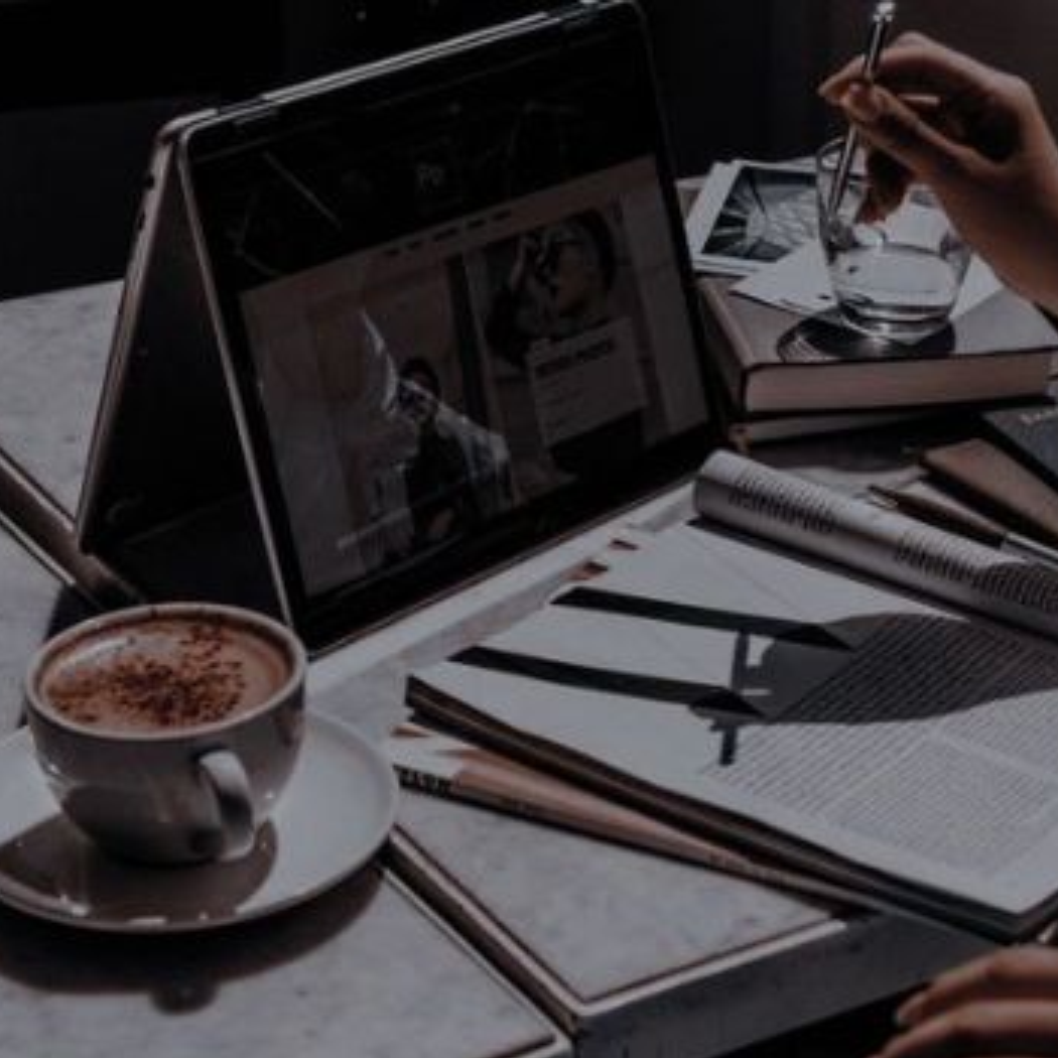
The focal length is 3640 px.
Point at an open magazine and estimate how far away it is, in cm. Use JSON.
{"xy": [869, 702], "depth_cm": 127.6}
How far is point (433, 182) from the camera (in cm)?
133.8
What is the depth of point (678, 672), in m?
1.279
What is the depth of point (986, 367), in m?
1.500
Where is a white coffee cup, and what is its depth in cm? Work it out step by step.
Position in the image: (170, 726)
Edge pixels: (37, 754), (303, 699)
Span in the image = √((303 - 37)² + (754 - 699)²) = 272 px
Actual span ≈ 8.7 cm
Depth = focal length × actual span / span in the image = 3640 × 8.7 / 272 = 116.4 cm
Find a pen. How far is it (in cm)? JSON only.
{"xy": [986, 533], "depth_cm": 140.6}
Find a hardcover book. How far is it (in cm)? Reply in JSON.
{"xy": [875, 364], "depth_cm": 148.0}
